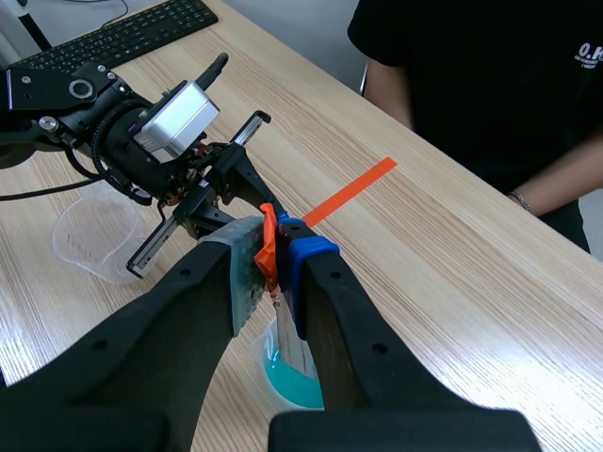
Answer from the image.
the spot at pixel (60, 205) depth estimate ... 52.3 centimetres
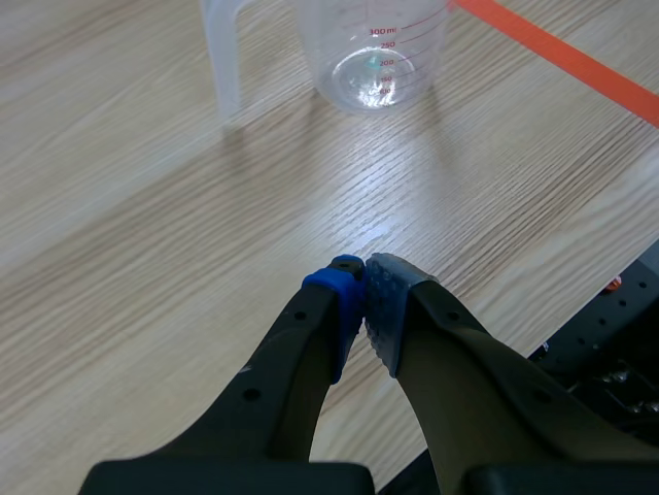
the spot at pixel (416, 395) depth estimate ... 10.8 centimetres
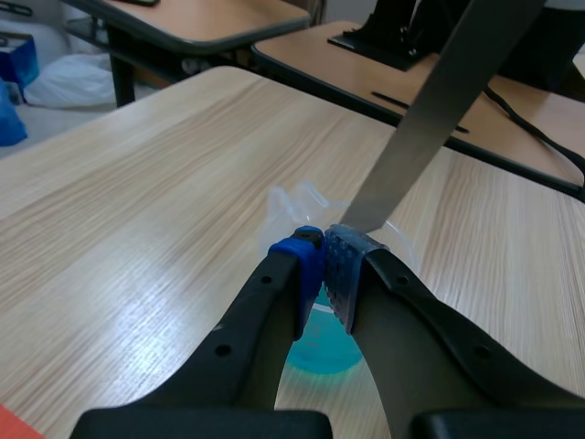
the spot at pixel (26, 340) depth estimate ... 23.2 centimetres
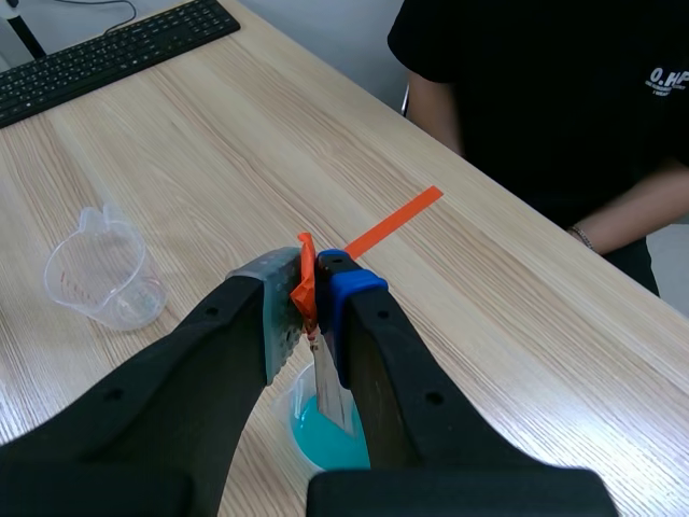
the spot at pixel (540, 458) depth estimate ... 37.2 centimetres
